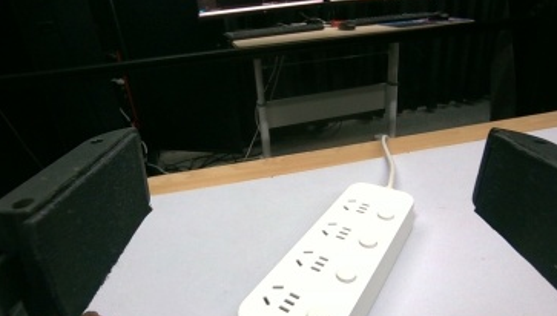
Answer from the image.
Input: Estimate, in the real 3D scene, the distance from the strip seen at (336,266) to the spot at pixel (491,298). Give it in cm. Tell me briefly. If it isn't there, say 'null'.
Output: About 12 centimetres apart.
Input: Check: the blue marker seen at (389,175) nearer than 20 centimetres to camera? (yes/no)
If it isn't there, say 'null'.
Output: null
